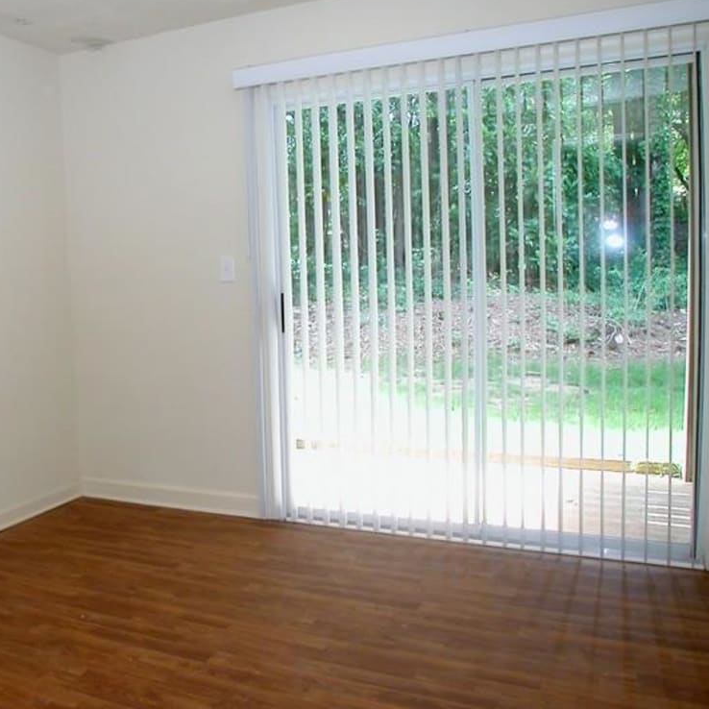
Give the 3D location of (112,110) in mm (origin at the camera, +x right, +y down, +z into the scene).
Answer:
(-1299, -1314, 3642)

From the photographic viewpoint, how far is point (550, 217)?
9.26 ft

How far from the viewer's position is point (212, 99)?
3.42m

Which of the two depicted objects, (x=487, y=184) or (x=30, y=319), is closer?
(x=487, y=184)

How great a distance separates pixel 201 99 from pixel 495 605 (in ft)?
8.91

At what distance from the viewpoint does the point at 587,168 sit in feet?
9.04

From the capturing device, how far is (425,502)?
3205 mm

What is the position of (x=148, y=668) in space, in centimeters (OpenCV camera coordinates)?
(-65, 99, 218)

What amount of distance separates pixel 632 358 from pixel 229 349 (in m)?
1.91

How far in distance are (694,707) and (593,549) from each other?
103 centimetres

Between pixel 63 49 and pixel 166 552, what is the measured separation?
2.71 meters

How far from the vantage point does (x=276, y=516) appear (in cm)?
351

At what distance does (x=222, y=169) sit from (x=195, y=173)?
0.16 metres

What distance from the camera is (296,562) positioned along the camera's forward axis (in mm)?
2983

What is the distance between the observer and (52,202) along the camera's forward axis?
3731mm

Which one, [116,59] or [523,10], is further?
[116,59]

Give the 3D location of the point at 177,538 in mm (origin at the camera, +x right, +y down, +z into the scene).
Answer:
(-853, 883, 3297)

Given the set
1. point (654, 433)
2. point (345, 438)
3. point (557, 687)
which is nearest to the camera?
point (557, 687)

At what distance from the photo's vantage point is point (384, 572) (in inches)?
113

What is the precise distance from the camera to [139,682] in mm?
2102

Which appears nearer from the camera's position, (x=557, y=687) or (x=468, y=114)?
(x=557, y=687)

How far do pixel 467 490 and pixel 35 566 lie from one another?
194 cm

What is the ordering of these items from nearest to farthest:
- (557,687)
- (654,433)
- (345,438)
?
(557,687)
(654,433)
(345,438)
